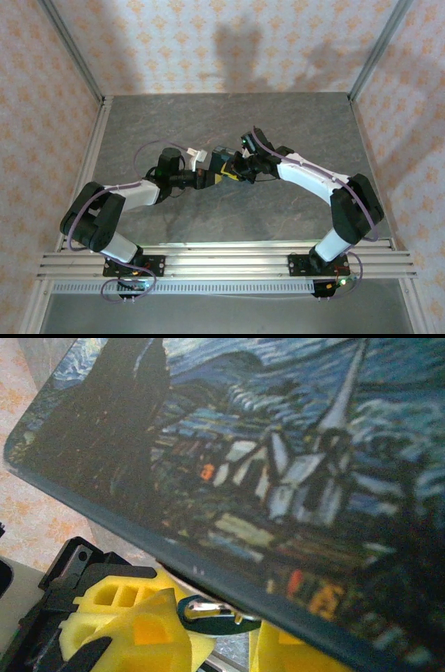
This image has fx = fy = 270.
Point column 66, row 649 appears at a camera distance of 111 mm.
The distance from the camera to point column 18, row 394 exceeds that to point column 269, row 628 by 479 mm.
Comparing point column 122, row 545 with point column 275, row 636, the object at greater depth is point column 122, row 545.
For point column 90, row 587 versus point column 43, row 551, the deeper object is point column 43, row 551.
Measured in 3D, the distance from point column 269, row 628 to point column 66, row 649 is 93 mm.
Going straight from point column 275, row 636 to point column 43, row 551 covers 659 mm.
